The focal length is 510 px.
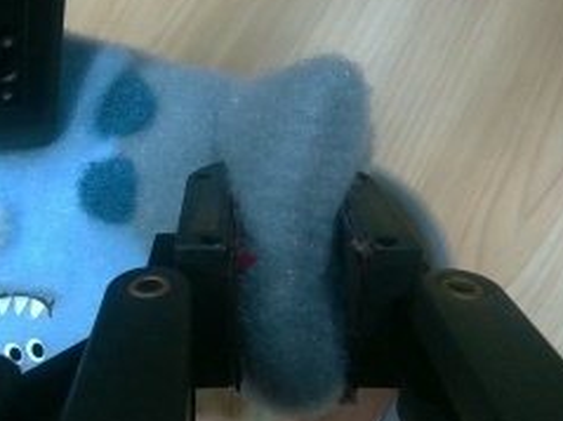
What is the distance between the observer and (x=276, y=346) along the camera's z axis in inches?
3.10

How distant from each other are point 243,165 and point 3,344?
7.8 centimetres

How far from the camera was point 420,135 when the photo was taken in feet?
0.793

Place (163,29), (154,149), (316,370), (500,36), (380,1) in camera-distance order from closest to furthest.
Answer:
(316,370)
(154,149)
(500,36)
(380,1)
(163,29)

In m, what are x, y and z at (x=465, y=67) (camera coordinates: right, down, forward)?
(0.085, -0.067, 0.245)

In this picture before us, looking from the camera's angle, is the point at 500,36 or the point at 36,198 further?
the point at 500,36

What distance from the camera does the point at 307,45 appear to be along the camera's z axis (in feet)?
0.887

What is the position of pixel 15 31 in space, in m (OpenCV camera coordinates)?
(-0.047, -0.031, 0.084)

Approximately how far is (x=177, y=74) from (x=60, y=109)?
0.032 metres

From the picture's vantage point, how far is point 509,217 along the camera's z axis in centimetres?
22.3

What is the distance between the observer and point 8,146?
0.105 metres

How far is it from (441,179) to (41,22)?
0.187m

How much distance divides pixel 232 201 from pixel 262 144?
12 millimetres

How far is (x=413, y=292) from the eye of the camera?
0.076 m

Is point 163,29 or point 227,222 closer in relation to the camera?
point 227,222

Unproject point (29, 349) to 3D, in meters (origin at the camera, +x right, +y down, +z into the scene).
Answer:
(-0.061, 0.034, 0.119)

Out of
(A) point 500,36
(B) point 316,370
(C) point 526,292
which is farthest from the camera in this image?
(A) point 500,36

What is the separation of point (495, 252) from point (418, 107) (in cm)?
7.5

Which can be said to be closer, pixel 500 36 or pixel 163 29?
pixel 500 36

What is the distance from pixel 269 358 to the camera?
0.079m

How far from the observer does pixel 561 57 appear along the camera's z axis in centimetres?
23.6

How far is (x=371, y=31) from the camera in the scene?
263mm
